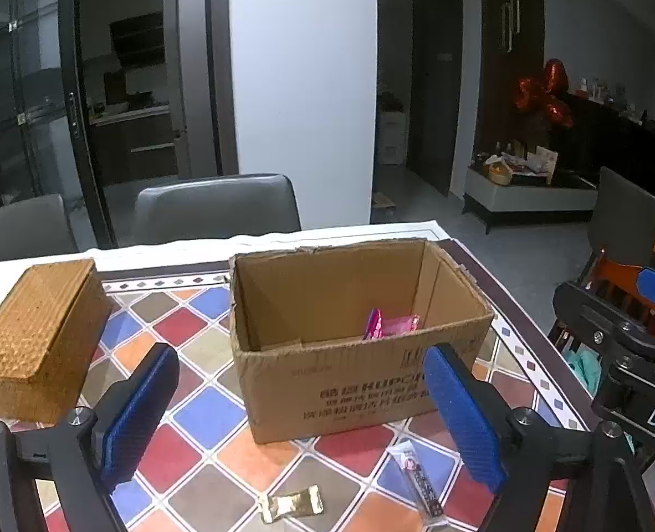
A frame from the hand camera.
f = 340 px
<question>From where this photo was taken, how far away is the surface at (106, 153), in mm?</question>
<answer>It's about 2766 mm away.</answer>
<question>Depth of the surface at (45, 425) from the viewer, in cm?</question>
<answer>Maybe 28.5 cm.</answer>
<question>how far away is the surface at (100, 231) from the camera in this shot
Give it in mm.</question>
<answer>1437 mm, roughly.</answer>
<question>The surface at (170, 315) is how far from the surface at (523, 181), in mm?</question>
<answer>Around 2438 mm.</answer>
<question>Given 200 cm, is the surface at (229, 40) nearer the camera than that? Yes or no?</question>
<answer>yes</answer>
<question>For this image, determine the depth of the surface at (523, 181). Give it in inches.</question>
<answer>Roughly 83.7 in.</answer>
